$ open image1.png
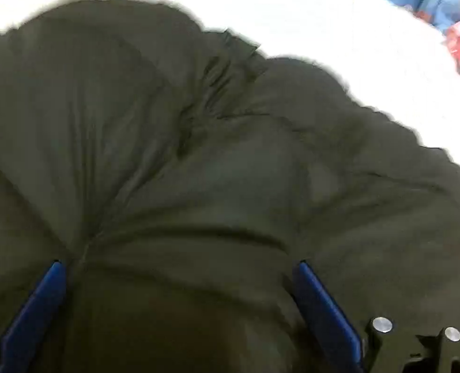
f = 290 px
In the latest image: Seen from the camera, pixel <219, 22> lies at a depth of 61.3cm.
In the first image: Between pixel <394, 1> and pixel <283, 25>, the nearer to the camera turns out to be pixel <283, 25>.
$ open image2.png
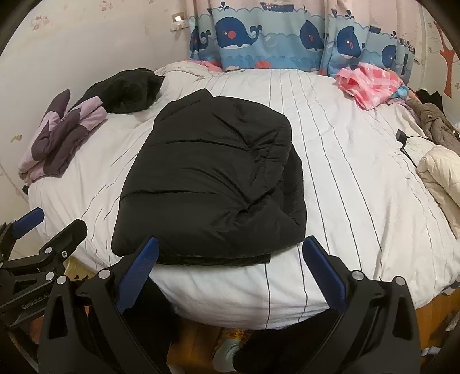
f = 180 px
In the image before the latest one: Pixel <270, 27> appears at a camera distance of 60.5cm.
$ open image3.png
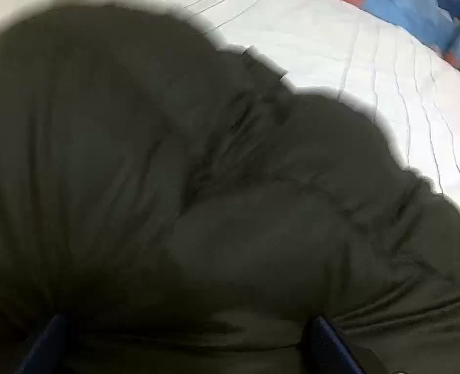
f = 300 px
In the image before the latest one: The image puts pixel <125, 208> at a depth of 21.7cm.
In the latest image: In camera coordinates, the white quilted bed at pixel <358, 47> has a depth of 66.0cm.
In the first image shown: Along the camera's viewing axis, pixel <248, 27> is 59.9cm out.
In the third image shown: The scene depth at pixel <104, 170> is 11.6cm.
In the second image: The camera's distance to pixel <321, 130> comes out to 49.6cm.
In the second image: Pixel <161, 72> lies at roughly 86.5cm from the camera.
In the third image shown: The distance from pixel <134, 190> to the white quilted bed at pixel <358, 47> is 75.1cm.
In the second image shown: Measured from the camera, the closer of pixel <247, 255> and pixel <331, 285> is pixel <331, 285>.
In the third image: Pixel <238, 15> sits 65.5cm from the camera.
